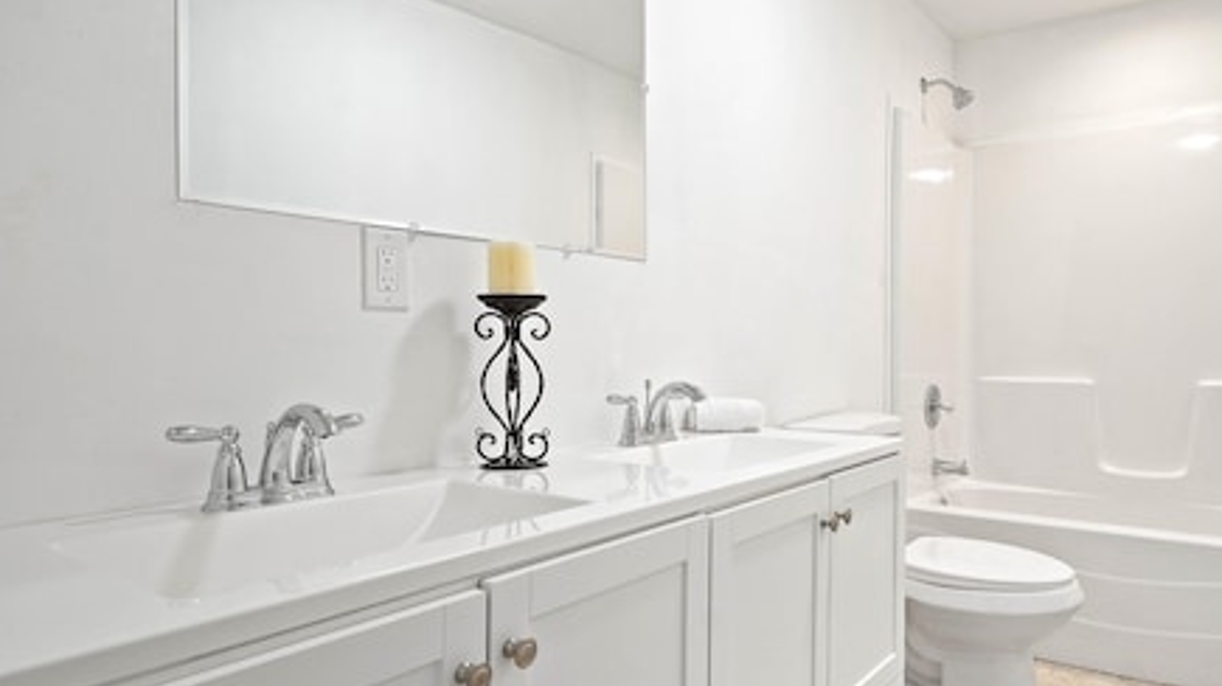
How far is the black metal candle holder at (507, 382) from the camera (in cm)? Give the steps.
Opposite edges: (511, 294), (511, 471)
Physical span ≈ 30.4 cm
Span in the image = 471 - 294 = 177 px
Focal length ≈ 840 px
Distance = focal length · physical span / span in the image = 840 · 30.4 / 177 = 144.3 cm
